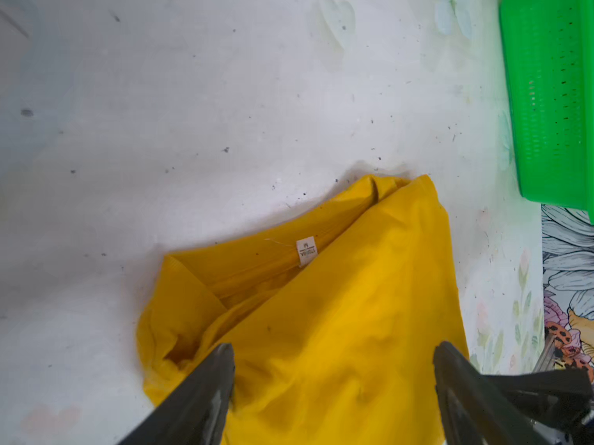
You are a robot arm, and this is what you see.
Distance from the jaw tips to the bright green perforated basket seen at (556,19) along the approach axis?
320 millimetres
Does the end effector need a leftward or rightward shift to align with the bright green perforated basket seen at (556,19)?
right
